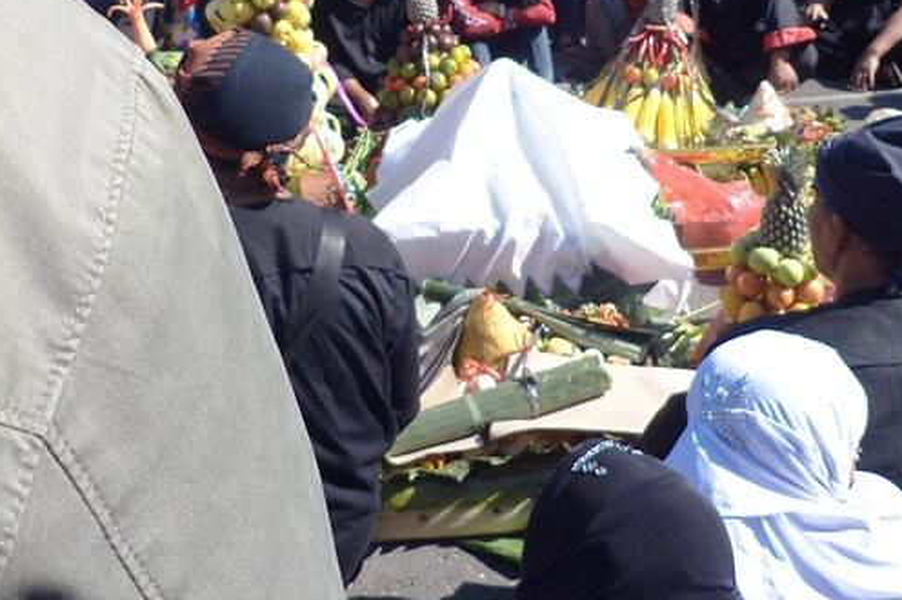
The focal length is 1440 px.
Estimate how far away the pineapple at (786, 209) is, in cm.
352.1
